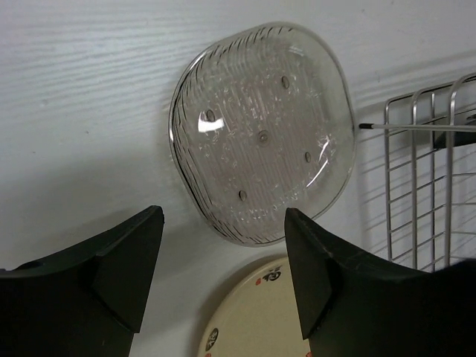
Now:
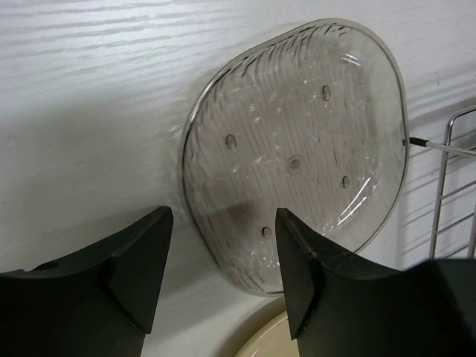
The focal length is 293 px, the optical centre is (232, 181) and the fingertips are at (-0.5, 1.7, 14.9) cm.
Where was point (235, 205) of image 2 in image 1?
[215, 169]
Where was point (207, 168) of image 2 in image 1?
[192, 135]
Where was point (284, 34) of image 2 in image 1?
[246, 31]
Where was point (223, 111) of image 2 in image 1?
[203, 90]
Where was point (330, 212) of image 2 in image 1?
[297, 182]
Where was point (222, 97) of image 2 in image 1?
[202, 80]
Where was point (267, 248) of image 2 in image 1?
[244, 209]
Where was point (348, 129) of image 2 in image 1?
[306, 113]
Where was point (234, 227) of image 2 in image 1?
[216, 188]
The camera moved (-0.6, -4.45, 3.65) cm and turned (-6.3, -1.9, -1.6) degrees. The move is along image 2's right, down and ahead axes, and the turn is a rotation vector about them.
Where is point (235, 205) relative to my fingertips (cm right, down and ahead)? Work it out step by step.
In image 1: (215, 169)
Lens distortion: small
Corrected for the turn = (215, 169) rotated by (6.3, 1.9, 1.6) degrees = (225, 136)
Shift in y = 136 - 205 = -69 px
Pixels from centre = 136 - 181 = -45 px
Depth = (focal length * move down - pixels from centre * move ahead) / shift = (293 * (-4.45) - (-45) * 3.65) / (-69) = (-1303.85 - (-164.25)) / (-69) = -1139.6 / (-69) = 16.5 cm
Right of the camera = (x - centre x) * depth / focal length = (235 - 232) * 16.5 / 293 = 0.2 cm
Down from the camera = (y - centre y) * depth / focal length = (205 - 181) * 16.5 / 293 = 1.4 cm
Offset = (right, down, depth) - fingertips = (0.2, 1.4, 16.5) - (-0.5, 1.7, 14.9) = (0.7, -0.3, 1.6) cm
Is that point where the fingertips would close? maybe
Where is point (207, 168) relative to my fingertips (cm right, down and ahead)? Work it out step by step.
In image 1: (192, 135)
Lens distortion: small
Corrected for the turn = (192, 135) rotated by (6.3, 1.9, 1.6) degrees = (203, 101)
Shift in y = 101 - 168 = -67 px
Pixels from centre = 101 - 181 = -80 px
Depth = (focal length * move down - pixels from centre * move ahead) / shift = (293 * (-4.45) - (-80) * 3.65) / (-67) = (-1303.85 - (-292)) / (-67) = -1011.85 / (-67) = 15.1 cm
Right of the camera = (x - centre x) * depth / focal length = (207 - 232) * 15.1 / 293 = -1.3 cm
Down from the camera = (y - centre y) * depth / focal length = (168 - 181) * 15.1 / 293 = -0.7 cm
Offset = (right, down, depth) - fingertips = (-1.3, -0.7, 15.1) - (-0.5, 1.7, 14.9) = (-0.8, -2.4, 0.2) cm
Is that point where the fingertips would close? no
